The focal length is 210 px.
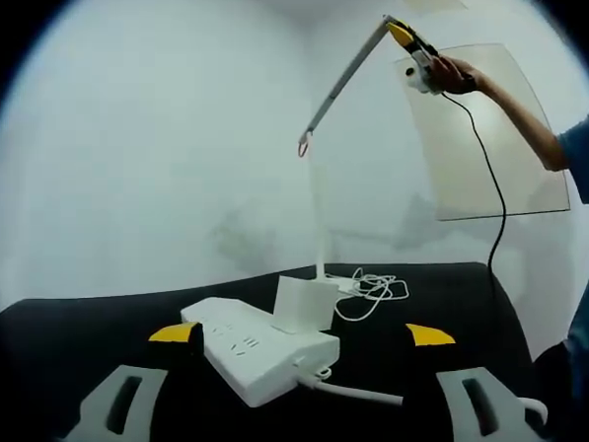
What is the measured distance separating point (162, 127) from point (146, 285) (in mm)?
464

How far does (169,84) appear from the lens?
0.506 metres

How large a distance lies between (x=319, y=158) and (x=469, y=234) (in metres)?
0.720

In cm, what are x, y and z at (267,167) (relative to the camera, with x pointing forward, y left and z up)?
(77.1, 10.2, 20.4)

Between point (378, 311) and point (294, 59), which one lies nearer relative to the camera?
point (378, 311)

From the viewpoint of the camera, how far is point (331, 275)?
0.593m

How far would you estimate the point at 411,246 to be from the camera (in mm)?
647

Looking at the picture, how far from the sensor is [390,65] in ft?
2.181

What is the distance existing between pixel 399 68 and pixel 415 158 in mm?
440

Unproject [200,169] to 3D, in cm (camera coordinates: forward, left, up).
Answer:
(58.9, 29.1, 16.3)

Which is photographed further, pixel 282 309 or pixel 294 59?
pixel 294 59

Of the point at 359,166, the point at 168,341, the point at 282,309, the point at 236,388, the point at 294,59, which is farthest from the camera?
the point at 294,59

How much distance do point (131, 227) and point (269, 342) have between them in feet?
1.672

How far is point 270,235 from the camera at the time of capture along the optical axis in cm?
75.4

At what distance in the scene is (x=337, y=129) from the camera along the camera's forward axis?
87.5 cm

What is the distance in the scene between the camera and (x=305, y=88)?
0.981 metres

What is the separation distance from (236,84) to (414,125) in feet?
2.339

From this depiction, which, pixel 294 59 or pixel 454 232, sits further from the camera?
pixel 294 59

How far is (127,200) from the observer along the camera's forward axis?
1.408 feet

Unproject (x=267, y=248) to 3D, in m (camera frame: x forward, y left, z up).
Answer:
(0.738, 0.096, -0.096)

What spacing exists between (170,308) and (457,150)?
916mm

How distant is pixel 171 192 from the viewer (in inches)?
20.53

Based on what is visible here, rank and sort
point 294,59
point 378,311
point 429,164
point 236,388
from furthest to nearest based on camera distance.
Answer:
1. point 294,59
2. point 429,164
3. point 378,311
4. point 236,388
